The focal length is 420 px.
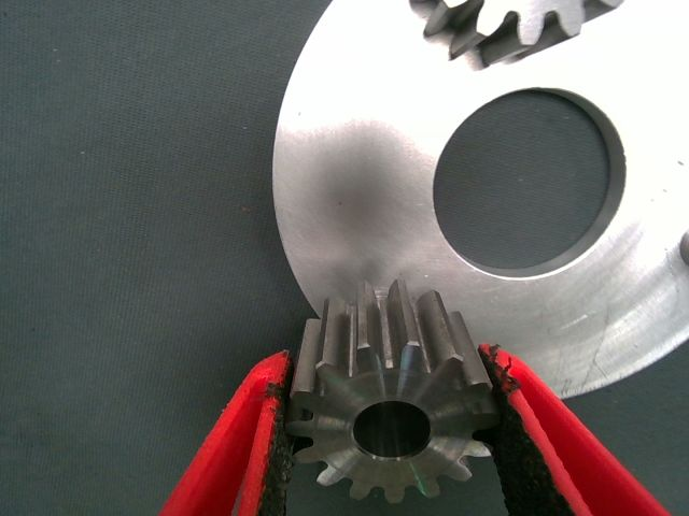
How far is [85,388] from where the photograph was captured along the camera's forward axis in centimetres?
14.4

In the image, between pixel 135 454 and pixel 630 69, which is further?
pixel 135 454

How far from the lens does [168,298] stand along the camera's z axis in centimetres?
13.2

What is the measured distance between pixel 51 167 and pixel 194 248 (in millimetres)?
47

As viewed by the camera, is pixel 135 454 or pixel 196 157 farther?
pixel 135 454

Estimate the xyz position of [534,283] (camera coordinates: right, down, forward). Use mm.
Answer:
(53, 5, 118)

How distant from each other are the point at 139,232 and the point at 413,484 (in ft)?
0.337

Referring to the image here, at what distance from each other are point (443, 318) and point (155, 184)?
0.296 feet

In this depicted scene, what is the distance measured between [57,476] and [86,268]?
0.291ft

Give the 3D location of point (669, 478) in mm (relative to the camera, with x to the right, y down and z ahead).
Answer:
(113, 75, 144)

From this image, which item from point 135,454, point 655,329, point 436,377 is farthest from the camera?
point 135,454

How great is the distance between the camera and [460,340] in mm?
85

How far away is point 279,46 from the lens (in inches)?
4.23

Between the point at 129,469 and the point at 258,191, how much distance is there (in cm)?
11.8

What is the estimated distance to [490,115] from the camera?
109mm

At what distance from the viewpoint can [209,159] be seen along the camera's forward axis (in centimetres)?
11.7

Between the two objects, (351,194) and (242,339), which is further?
(242,339)

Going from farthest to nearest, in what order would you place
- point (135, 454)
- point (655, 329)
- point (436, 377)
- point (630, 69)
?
point (135, 454) > point (655, 329) > point (630, 69) > point (436, 377)

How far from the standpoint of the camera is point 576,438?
65 millimetres

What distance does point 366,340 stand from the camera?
0.255 feet

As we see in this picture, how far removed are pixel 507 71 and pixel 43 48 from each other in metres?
0.122

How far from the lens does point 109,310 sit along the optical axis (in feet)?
0.439

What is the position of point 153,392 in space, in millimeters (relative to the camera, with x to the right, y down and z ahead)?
(-68, 44, 143)
